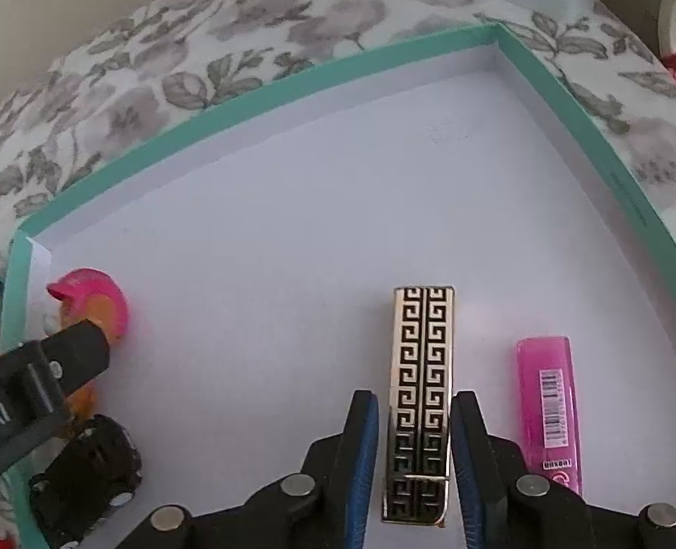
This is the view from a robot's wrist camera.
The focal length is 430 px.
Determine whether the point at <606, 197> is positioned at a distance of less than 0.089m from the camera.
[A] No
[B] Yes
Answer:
A
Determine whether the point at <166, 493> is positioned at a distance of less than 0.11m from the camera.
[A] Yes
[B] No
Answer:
B
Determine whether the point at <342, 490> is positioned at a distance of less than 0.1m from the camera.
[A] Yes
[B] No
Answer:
A
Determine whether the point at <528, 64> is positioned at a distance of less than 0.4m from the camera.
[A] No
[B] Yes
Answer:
B
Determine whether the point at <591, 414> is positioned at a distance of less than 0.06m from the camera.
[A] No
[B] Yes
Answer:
A
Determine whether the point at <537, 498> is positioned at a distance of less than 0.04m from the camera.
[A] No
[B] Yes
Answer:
A
